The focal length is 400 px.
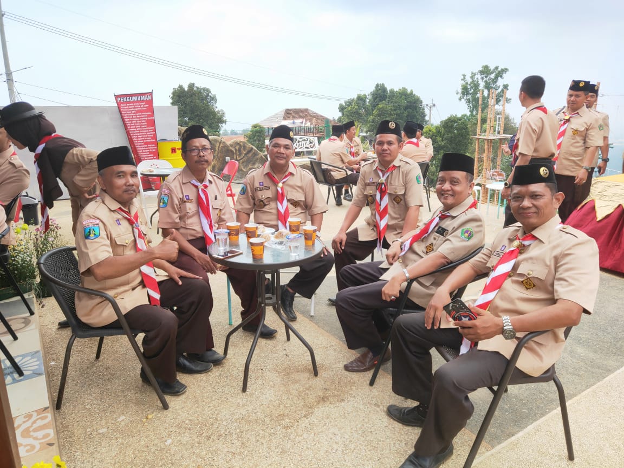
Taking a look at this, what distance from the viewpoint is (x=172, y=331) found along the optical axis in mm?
2332

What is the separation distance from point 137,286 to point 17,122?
2.03m

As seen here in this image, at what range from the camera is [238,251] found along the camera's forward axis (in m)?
2.68

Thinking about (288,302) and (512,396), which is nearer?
(512,396)

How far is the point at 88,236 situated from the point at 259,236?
1.12 meters

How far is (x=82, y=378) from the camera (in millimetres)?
2678

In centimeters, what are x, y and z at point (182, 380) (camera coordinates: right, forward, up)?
(-86, 268, -97)

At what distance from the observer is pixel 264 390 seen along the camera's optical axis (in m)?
2.55

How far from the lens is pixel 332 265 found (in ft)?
11.1

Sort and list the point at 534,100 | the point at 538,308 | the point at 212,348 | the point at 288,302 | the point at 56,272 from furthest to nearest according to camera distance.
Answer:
the point at 534,100, the point at 288,302, the point at 212,348, the point at 56,272, the point at 538,308

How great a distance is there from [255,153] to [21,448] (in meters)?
13.2

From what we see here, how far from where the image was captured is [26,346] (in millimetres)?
3000

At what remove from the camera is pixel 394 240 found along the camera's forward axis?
3.45 meters

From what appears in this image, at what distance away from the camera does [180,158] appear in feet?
26.1

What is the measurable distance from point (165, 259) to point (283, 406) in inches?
43.9

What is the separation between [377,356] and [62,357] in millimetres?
2263

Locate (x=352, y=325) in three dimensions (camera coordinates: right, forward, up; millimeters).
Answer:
(274, 2697, -615)

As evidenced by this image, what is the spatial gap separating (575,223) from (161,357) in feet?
15.8

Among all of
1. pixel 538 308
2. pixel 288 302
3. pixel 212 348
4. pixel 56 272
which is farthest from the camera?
pixel 288 302

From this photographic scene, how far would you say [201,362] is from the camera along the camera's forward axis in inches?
110

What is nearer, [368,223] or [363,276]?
[363,276]

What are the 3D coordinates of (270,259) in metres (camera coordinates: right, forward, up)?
(-0.26, 2.50, -0.16)

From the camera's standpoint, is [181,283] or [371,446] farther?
[181,283]
